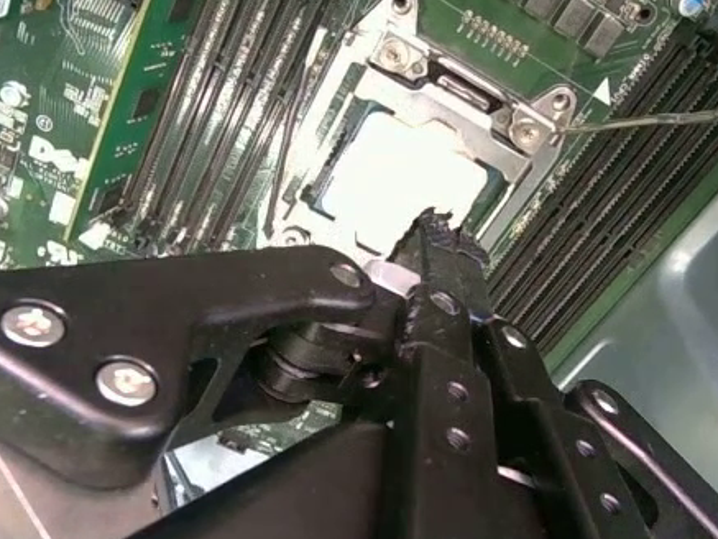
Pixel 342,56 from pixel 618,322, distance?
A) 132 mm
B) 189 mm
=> A) 132 mm
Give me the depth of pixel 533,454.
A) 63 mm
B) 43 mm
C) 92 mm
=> C) 92 mm
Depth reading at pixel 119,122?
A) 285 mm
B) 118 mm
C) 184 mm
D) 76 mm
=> C) 184 mm
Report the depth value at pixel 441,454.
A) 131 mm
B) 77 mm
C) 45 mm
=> B) 77 mm
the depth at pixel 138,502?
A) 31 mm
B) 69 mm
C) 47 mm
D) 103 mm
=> B) 69 mm
